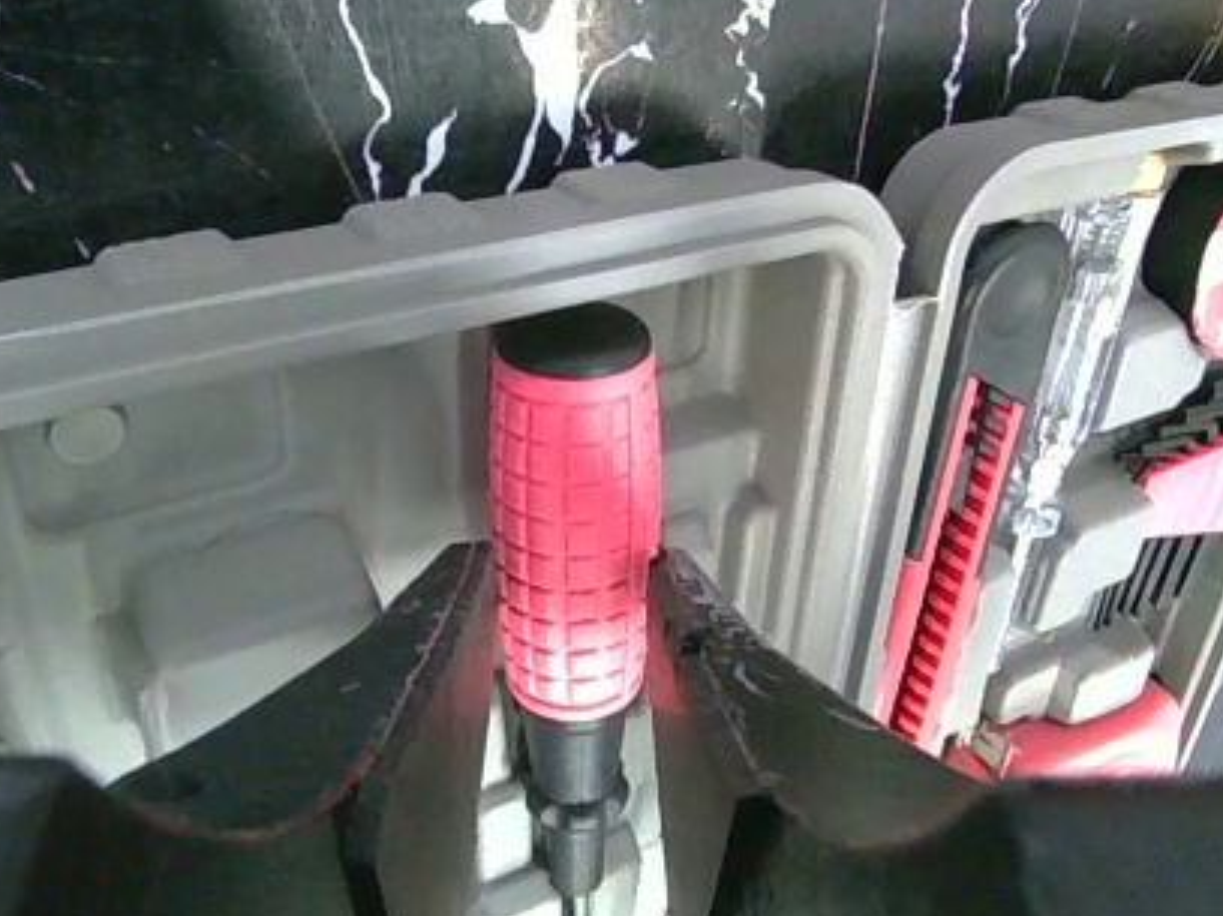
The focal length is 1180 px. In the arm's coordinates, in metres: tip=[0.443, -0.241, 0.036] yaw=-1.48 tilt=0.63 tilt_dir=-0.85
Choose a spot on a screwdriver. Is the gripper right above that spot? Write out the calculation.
Screwdriver: at (572, 373)
Where the gripper would land: (566, 568)
Offset right in the image ≈ -0.001 m
Offset up in the image ≈ 0.029 m
Image right, in the arm's axes = (cos(yaw), sin(yaw)) = (cos(-1.48), sin(-1.48)) = (0.091, -0.996)
Image up, in the arm's axes = (-sin(yaw), cos(yaw)) = (0.996, 0.091)
Move = offset right × image right + offset up × image up = -0.001 × (0.091, -0.996) + 0.029 × (0.996, 0.091) = (0.029, 0.004) m
New position = tip + move = (0.443, -0.241) + (0.029, 0.004) = (0.472, -0.237) m
Length of the move = √(0.029² + 0.004²) = 0.029 m
Lined up (within 0.02 m)? 0.029 ≥ 0.02, so no
